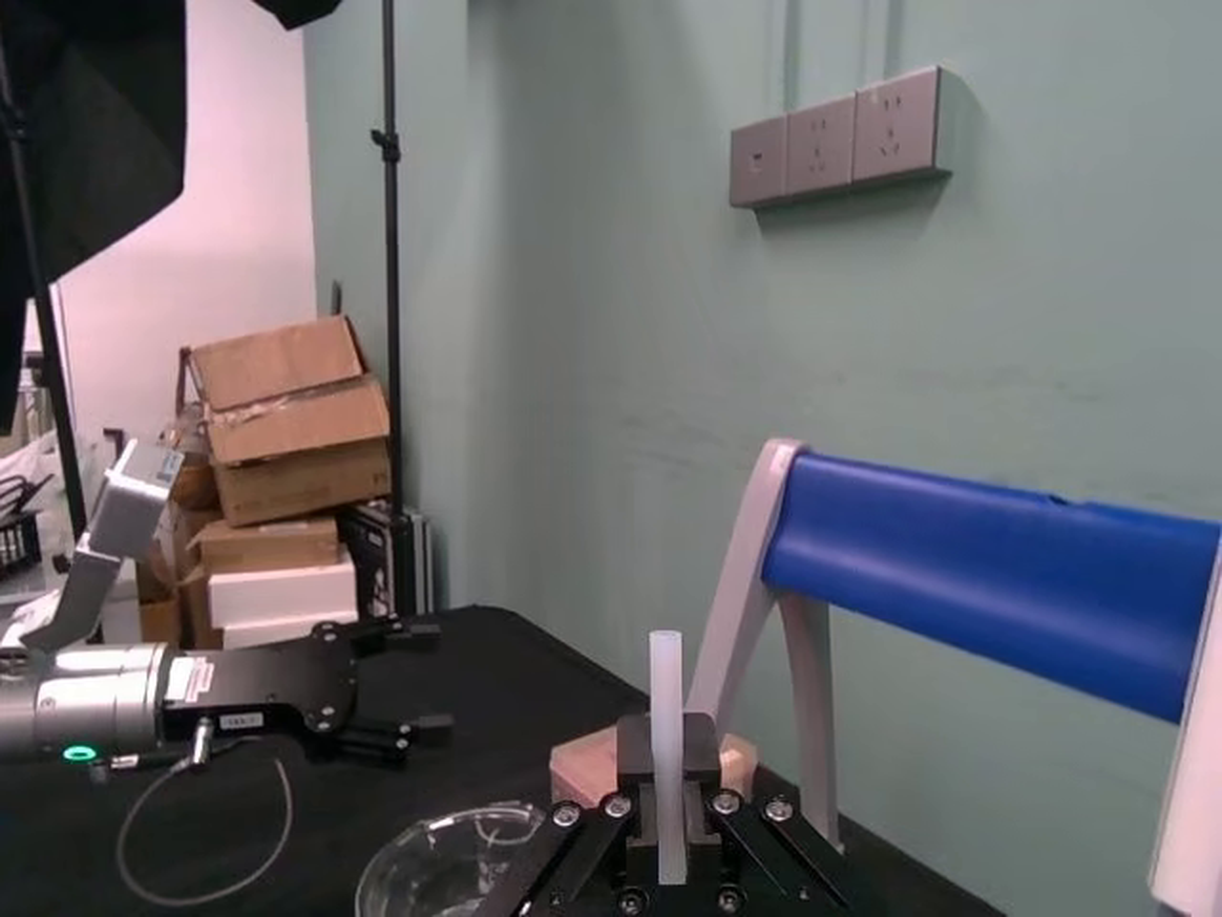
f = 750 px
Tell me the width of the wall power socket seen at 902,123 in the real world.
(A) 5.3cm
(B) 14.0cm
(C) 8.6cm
C
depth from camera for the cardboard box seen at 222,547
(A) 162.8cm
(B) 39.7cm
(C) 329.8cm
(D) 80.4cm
A
